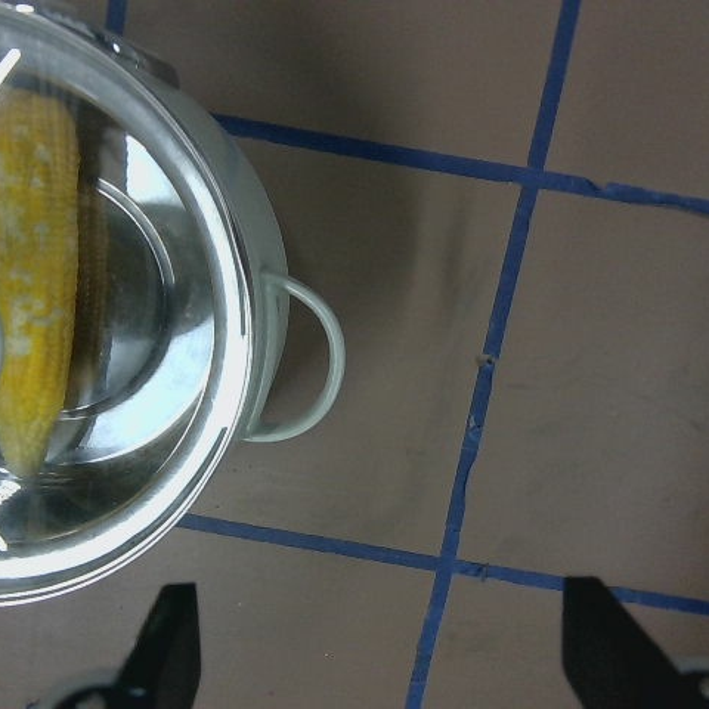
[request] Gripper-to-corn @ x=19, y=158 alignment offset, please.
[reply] 14.7 cm to the left, 12.9 cm up.
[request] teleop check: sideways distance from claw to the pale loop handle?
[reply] 3.8 cm to the left.
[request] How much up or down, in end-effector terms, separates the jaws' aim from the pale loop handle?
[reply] 1.3 cm up.
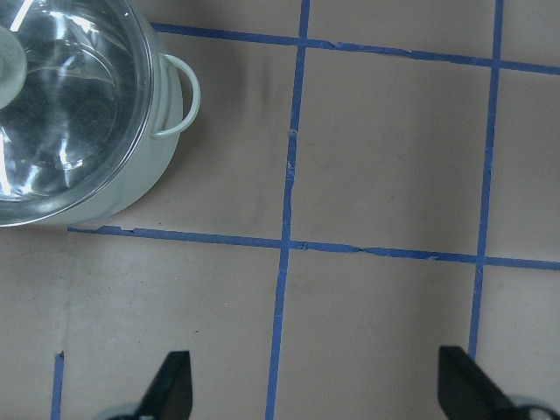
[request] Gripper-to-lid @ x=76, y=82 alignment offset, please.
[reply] 20.5 cm to the left, 15.4 cm up.
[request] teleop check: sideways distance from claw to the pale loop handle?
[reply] 10.0 cm to the left.
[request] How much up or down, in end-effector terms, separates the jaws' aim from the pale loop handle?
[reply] 16.3 cm up.
